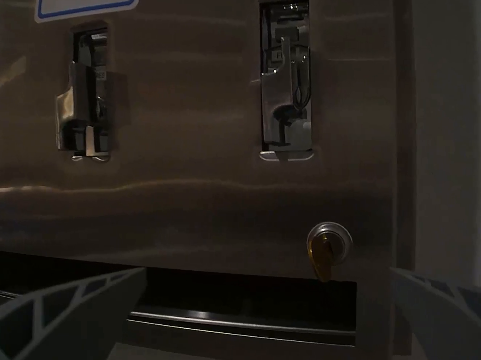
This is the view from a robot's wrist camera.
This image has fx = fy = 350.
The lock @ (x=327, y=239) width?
2.2 cm.
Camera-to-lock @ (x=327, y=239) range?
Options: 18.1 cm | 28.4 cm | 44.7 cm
18.1 cm
